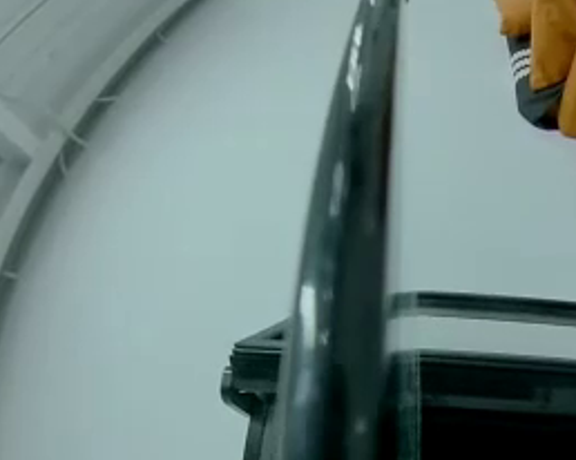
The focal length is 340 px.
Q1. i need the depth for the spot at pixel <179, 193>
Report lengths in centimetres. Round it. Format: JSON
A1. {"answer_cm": 129}

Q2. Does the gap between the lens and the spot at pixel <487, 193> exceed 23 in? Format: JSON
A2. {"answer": true}

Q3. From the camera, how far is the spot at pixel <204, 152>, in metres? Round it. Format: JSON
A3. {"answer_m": 1.37}

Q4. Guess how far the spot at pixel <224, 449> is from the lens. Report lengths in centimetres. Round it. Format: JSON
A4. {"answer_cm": 69}

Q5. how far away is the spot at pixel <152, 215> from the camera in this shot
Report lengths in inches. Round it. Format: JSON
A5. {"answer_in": 50}

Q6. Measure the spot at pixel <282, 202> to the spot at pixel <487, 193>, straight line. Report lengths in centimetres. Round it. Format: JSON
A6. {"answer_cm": 57}

